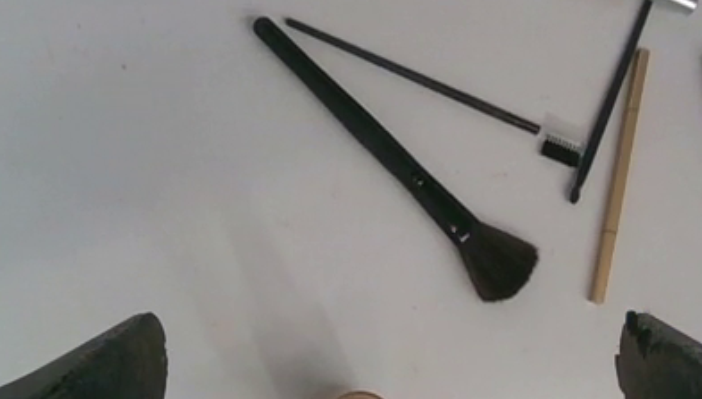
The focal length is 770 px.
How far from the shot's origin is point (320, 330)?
0.376 m

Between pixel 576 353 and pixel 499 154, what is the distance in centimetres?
11.4

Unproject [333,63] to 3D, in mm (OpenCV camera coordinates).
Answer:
(-9, -70, 406)

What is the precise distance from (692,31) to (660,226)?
0.125 meters

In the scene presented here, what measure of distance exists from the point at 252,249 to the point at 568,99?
197 mm

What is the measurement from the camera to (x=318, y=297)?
379 mm

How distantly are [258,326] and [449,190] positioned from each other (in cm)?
12.2

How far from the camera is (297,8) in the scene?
40.8 cm

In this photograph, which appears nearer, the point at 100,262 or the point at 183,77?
the point at 100,262

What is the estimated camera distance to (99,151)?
37.2cm

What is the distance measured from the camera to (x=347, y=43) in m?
0.407

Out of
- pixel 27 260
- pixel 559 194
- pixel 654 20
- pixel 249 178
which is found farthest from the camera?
pixel 654 20

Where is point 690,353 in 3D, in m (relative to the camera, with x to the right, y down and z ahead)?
(0.051, 0.023, 0.111)

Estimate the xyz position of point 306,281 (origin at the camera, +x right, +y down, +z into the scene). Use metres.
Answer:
(-0.022, 0.041, 0.379)

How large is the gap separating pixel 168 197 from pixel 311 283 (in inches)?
3.15

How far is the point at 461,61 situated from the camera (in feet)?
1.384

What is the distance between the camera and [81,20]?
384 mm

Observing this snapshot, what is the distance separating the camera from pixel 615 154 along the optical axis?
1.410 ft

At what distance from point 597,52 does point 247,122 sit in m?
0.206

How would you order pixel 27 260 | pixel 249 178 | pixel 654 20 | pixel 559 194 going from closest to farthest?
pixel 27 260 → pixel 249 178 → pixel 559 194 → pixel 654 20

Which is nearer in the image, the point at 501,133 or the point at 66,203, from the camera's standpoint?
the point at 66,203

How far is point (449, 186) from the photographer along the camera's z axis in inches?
15.94

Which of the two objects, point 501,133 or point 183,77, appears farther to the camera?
point 501,133
